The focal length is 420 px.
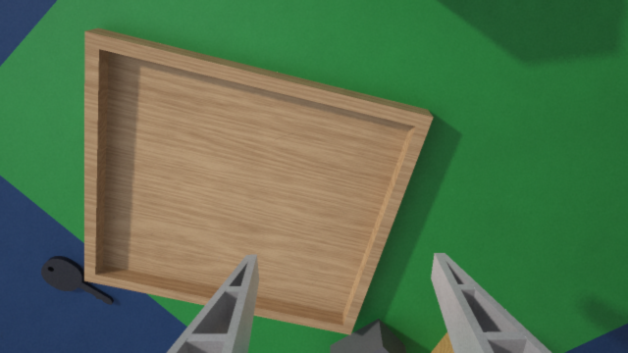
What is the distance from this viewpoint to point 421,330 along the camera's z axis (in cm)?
28.9

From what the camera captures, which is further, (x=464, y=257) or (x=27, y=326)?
(x=27, y=326)

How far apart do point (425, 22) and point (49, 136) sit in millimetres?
211

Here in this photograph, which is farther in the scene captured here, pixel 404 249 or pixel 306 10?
pixel 404 249

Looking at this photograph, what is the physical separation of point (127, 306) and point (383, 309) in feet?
0.572

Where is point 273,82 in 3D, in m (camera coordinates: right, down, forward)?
(-0.020, -0.046, 0.205)

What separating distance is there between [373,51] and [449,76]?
0.041 meters

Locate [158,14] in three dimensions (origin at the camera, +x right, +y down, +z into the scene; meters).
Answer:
(-0.076, -0.079, 0.206)

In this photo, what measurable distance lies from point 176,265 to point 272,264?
0.201ft

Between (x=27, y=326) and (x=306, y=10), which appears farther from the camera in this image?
(x=27, y=326)

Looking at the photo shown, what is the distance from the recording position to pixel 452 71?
21.3 cm

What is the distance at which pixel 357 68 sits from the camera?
0.701 feet

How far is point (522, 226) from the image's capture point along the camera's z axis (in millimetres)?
251

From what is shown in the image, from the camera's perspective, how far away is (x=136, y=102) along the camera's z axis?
0.728 ft

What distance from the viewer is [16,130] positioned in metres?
0.234

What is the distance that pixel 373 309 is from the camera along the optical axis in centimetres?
28.2

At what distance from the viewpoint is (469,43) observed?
8.15 inches
